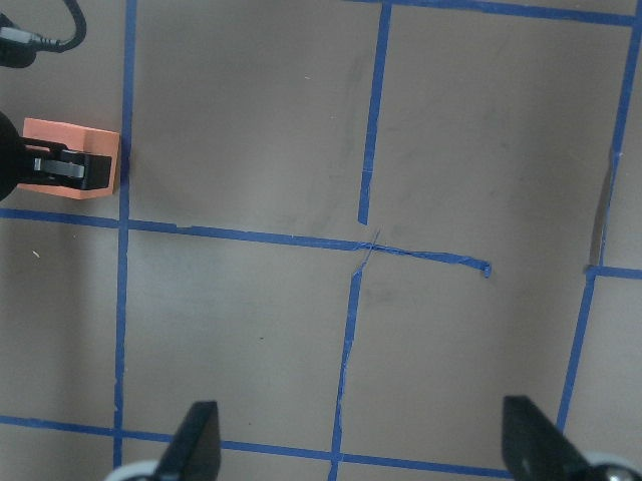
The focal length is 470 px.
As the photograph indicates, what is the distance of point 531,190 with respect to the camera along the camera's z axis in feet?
1.52

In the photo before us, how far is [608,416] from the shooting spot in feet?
1.65

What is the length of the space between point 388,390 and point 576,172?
0.29m

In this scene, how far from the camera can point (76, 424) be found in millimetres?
527

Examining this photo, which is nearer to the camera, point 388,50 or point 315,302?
point 388,50

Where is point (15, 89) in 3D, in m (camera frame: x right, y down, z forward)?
(-0.307, -0.151, 0.462)

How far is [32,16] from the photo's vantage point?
0.45 m

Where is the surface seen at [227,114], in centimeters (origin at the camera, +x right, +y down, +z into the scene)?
(-9.5, -12.4, 46.1)

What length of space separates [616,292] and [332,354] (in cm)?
30.0

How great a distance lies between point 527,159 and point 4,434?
0.65 metres

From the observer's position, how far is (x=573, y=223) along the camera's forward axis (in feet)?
1.53

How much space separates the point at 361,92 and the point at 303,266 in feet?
0.60

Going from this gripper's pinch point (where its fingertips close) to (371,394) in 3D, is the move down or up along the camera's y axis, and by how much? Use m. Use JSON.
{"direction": "down", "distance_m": 0.110}

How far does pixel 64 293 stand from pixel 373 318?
332 millimetres

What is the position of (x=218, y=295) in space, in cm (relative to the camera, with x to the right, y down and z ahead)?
(-11.1, 5.8, 49.4)

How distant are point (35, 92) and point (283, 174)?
259 millimetres

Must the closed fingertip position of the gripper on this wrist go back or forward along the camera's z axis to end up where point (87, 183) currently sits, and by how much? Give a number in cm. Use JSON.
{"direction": "forward", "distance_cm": 22.1}

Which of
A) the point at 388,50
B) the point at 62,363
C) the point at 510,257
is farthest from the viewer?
the point at 62,363

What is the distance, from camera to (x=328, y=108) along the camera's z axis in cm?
45.7

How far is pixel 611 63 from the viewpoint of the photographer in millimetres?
441

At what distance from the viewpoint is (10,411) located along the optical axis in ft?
1.73

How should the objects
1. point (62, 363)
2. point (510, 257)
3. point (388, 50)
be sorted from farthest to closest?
point (62, 363)
point (510, 257)
point (388, 50)

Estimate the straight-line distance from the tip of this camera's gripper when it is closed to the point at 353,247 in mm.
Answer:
324

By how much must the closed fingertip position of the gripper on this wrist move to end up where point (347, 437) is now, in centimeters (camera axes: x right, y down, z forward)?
(1.5, 16.1, 35.6)

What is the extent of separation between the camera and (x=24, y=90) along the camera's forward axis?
0.46 m

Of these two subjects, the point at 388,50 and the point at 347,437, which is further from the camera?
the point at 347,437

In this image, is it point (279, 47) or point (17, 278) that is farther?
point (17, 278)
